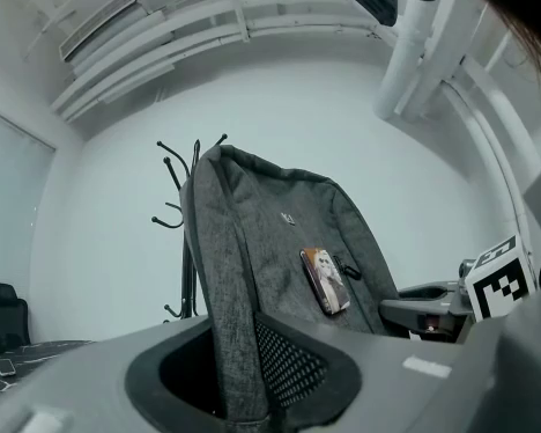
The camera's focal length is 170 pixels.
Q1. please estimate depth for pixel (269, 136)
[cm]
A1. 98.7 centimetres

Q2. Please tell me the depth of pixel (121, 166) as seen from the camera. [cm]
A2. 105.7 centimetres

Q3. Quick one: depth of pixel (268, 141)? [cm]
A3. 97.3 centimetres

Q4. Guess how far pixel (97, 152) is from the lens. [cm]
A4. 118.1 centimetres

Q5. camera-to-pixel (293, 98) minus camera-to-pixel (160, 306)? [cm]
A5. 35.5 centimetres

